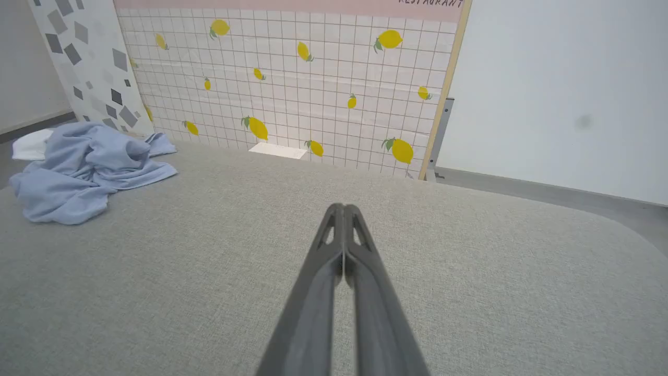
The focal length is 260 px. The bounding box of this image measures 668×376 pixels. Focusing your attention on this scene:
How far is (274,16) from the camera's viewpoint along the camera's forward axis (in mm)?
825

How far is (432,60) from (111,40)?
1.25 metres

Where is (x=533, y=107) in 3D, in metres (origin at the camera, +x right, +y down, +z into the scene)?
(0.714, -0.285, 0.903)

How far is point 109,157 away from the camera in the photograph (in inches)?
13.91

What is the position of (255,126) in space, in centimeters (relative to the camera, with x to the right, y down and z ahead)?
(-32.3, -24.9, 105.8)

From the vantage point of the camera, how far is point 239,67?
943 mm

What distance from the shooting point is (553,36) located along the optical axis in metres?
0.78

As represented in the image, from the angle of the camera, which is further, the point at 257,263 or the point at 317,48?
the point at 317,48

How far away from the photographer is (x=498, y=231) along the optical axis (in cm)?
34.6

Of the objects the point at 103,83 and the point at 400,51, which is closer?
the point at 400,51

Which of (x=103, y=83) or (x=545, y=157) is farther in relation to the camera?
(x=103, y=83)

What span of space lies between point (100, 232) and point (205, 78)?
34.46 inches

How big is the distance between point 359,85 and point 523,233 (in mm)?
684

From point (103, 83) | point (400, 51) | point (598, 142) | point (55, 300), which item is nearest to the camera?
point (55, 300)

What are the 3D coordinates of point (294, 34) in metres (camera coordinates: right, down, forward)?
(-0.131, -0.502, 0.839)

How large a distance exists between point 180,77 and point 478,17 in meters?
1.12

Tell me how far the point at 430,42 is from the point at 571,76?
0.51 meters

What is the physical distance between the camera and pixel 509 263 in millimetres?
296

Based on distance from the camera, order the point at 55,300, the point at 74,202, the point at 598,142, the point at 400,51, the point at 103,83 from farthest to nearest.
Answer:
the point at 103,83
the point at 598,142
the point at 400,51
the point at 74,202
the point at 55,300

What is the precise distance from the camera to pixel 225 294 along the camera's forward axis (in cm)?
24.7

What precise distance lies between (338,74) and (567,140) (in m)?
0.88

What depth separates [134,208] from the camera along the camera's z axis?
13.51 inches

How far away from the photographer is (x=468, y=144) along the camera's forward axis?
3.394ft
